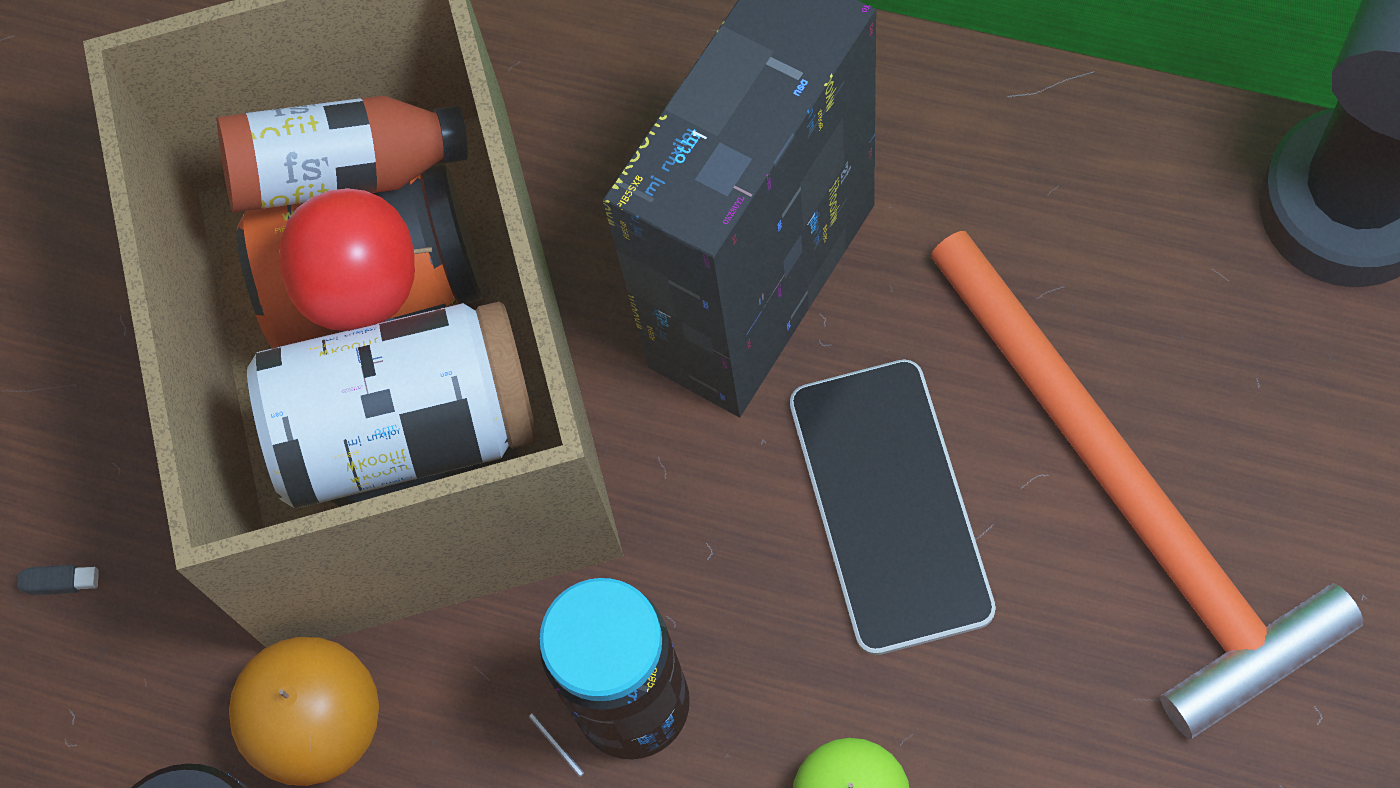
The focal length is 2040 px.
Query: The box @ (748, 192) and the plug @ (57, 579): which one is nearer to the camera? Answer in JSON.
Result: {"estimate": "box"}
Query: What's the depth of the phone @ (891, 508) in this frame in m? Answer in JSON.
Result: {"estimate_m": 1.118}
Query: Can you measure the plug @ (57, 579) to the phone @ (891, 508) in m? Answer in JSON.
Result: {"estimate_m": 0.465}
